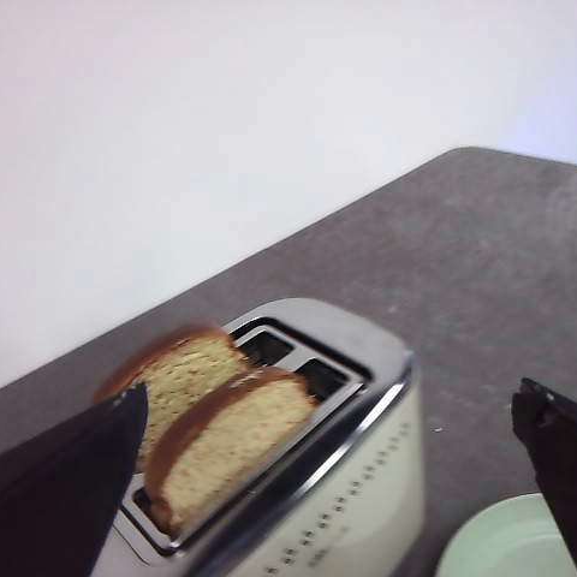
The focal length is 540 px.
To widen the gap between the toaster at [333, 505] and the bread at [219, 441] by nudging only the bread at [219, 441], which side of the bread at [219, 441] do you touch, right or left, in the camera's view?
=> right
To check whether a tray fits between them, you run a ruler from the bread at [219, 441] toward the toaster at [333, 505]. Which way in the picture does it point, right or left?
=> right
